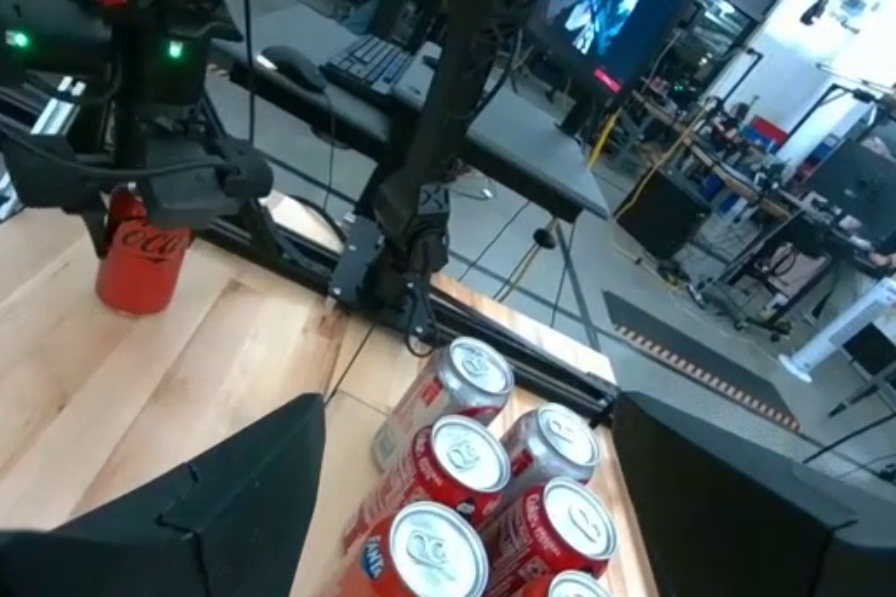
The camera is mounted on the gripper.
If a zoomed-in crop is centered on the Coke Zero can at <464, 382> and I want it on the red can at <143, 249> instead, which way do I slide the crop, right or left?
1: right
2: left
2

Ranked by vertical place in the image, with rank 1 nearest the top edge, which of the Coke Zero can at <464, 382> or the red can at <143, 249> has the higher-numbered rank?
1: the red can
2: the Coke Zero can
2

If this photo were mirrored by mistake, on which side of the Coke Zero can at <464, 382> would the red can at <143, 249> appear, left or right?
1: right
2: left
1

